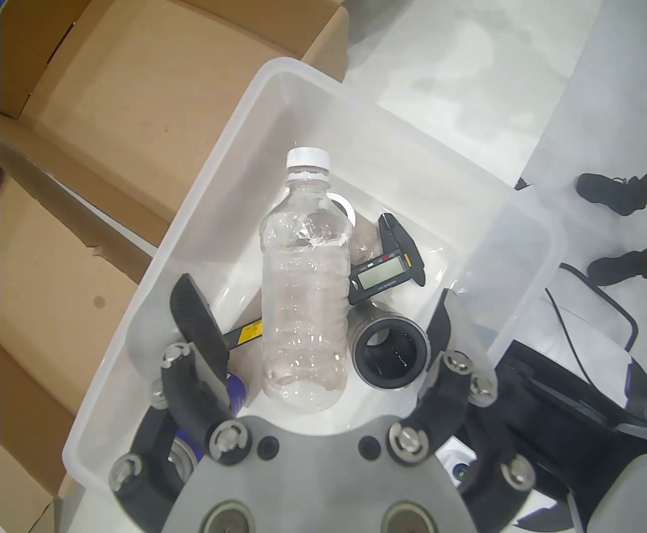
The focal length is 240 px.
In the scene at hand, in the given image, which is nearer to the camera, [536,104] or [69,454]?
[69,454]

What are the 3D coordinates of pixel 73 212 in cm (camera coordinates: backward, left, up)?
(-19.2, 20.8, 5.4)

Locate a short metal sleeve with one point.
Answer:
(389, 353)

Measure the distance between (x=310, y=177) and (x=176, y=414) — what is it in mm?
142

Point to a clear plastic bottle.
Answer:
(305,282)

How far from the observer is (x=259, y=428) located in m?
0.06

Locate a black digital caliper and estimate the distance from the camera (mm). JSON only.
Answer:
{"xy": [385, 270], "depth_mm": 210}

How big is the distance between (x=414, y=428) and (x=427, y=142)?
5.56 inches

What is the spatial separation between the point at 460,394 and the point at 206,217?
0.15m

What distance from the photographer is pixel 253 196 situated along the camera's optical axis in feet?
0.62

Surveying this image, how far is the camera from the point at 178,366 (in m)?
0.08

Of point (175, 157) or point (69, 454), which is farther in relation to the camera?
point (175, 157)

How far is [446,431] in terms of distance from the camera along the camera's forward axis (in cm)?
6.6

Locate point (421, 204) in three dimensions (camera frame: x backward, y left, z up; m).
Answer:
(-0.220, -0.095, 0.066)

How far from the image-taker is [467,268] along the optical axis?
0.22 metres

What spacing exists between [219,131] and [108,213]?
126 mm

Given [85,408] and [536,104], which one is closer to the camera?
[85,408]

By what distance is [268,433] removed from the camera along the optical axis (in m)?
0.06

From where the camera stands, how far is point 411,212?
8.82 inches

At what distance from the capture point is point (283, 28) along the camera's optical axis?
0.20m

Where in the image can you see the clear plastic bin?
(364, 132)
